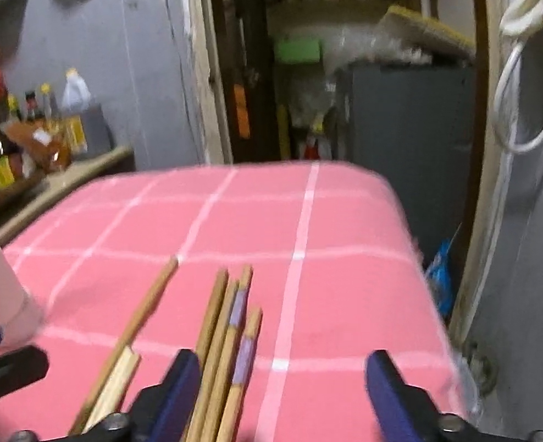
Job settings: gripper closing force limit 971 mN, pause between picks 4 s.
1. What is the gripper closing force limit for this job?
The gripper closing force limit is 971 mN.
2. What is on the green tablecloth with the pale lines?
The tablecloth with the pale lines is actually pink, and there are wooden sticks over it.
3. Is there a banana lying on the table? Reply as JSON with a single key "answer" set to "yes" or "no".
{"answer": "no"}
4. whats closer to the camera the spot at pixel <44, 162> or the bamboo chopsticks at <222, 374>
the bamboo chopsticks at <222, 374>
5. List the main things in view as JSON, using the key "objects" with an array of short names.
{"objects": ["wooden sticks", "table covering", "black gripper parts", "bottles", "wooden shelf", "doorway", "grey wall"]}
